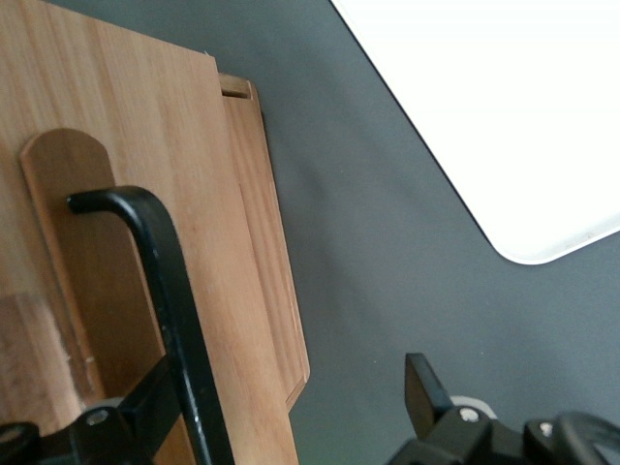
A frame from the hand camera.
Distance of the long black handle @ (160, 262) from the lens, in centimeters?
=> 11.5 cm
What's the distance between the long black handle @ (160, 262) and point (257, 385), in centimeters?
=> 13.9 cm
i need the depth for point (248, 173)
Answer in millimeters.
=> 356 mm
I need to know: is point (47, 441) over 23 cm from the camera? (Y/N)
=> N
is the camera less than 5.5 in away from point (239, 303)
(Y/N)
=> N
